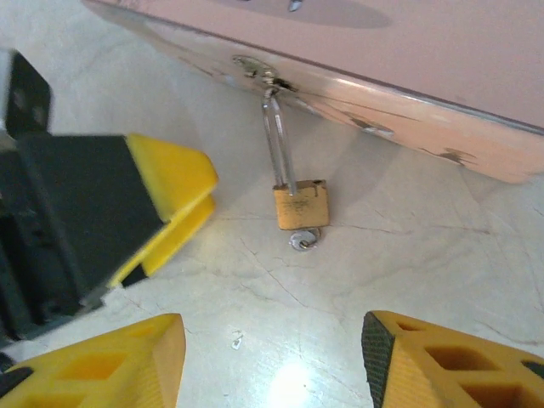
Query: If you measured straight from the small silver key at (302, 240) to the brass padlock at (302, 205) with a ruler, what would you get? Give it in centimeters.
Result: Around 2.8 centimeters.
